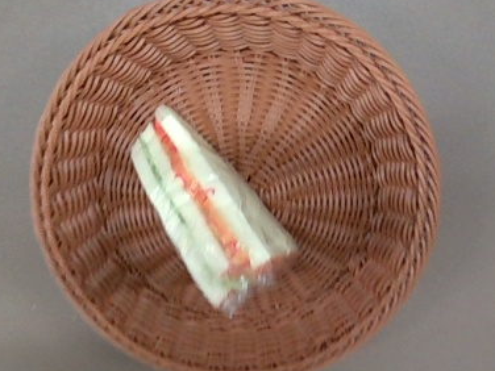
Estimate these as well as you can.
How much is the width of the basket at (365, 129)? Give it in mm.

Maybe 286 mm.

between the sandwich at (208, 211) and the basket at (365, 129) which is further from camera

My answer is the basket.

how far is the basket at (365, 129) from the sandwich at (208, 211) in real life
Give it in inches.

It comes to 5.8 in.

